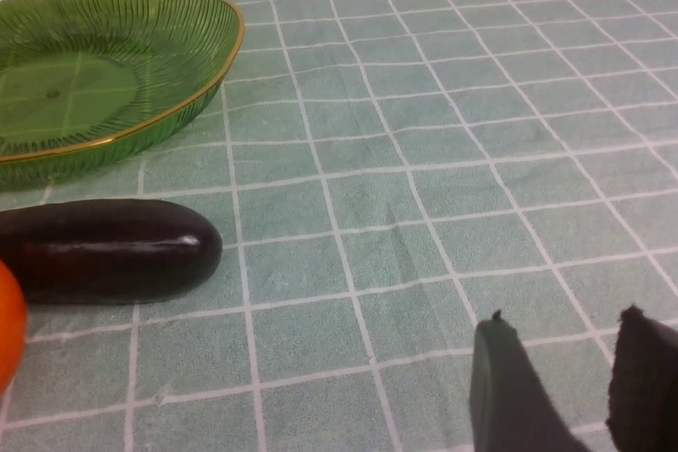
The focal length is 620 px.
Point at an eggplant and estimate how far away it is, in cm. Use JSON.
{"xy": [89, 249], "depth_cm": 25.8}
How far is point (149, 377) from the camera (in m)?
0.252
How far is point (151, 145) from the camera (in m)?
0.352
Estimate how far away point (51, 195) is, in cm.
33.1
